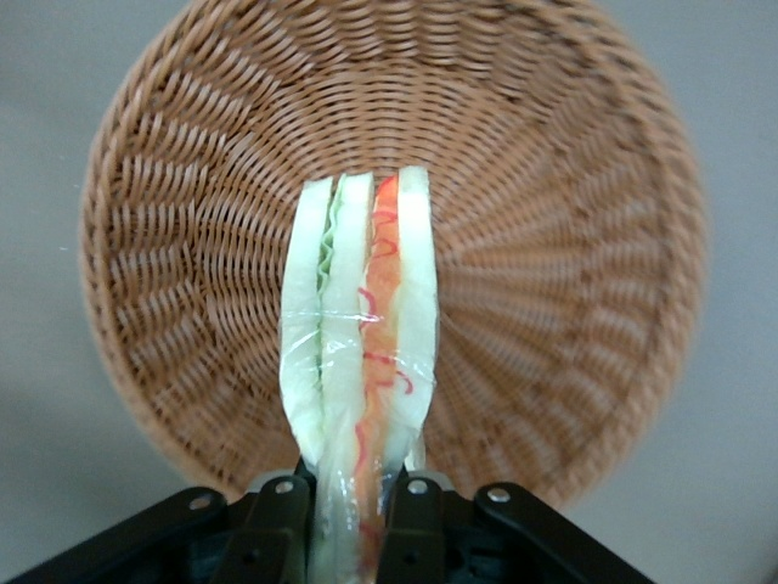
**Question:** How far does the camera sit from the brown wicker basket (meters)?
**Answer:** 0.249 metres

